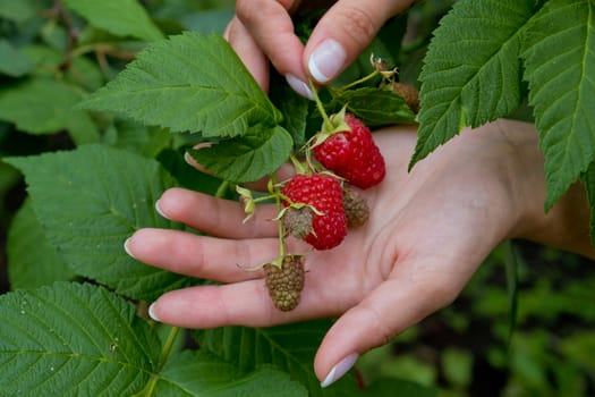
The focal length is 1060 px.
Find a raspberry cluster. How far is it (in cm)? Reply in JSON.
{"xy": [320, 197], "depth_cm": 38.5}
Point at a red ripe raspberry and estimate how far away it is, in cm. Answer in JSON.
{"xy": [323, 204], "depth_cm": 38.5}
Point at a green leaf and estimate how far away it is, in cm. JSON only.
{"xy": [189, 89], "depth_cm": 37.5}
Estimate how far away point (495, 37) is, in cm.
36.4
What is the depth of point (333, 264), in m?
0.421
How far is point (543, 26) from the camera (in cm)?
36.0
